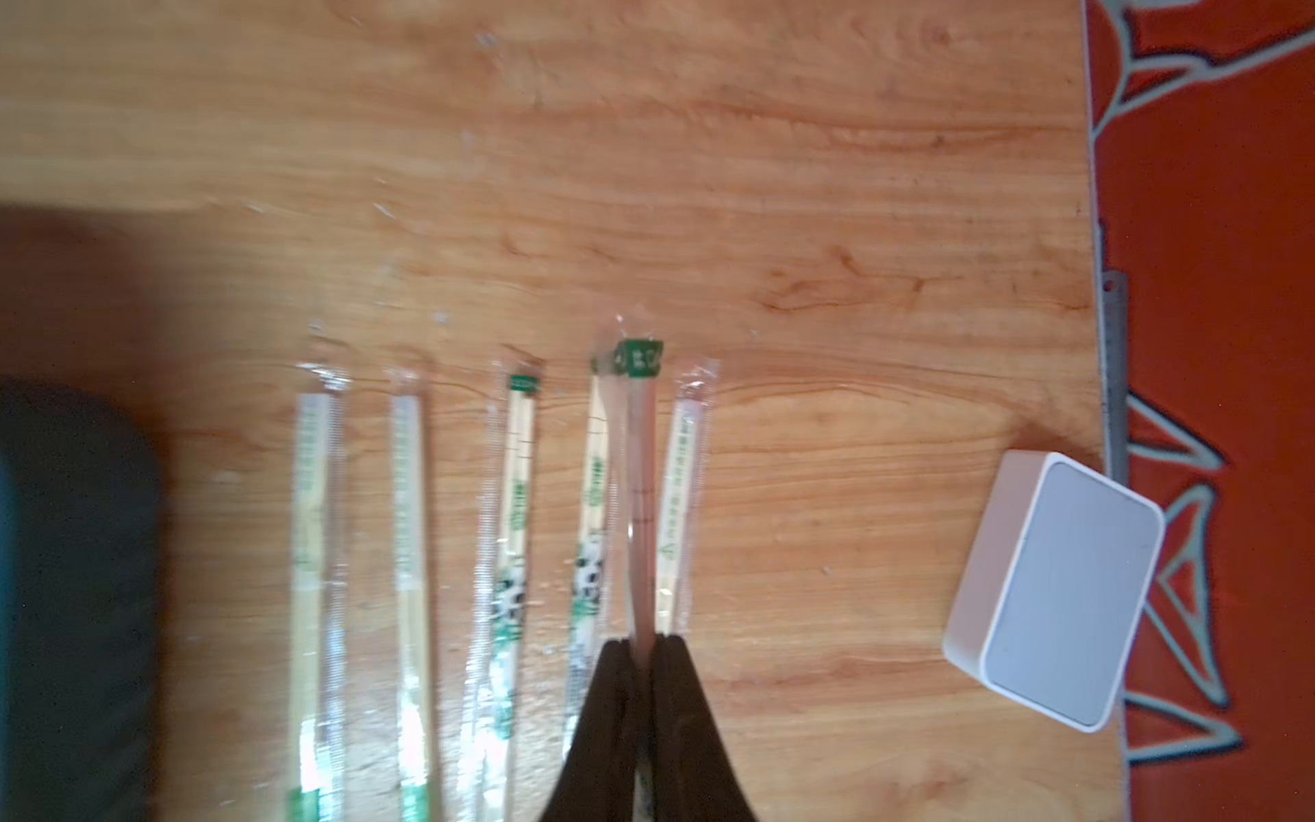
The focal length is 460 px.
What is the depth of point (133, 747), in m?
0.17
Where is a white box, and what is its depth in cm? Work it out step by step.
Location: (1070, 535)
Endpoints: (1017, 701), (1095, 472)
Apparent span = √((1095 - 1017)² + (701 - 472)²) = 242 px
Real span ≈ 10.3 cm
Depth = focal length × real span / apparent span = 460 × 10.3 / 242 = 19.6 cm
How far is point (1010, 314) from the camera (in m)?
0.23
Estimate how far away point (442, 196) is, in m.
0.20
